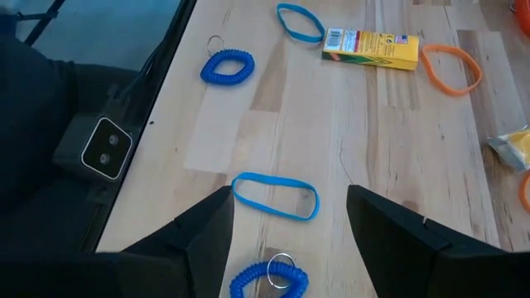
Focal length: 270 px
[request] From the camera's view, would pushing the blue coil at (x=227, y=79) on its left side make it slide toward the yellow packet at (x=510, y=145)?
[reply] yes
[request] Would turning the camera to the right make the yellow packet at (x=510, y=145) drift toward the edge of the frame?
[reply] no
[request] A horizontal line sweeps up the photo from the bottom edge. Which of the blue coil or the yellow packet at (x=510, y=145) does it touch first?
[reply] the yellow packet
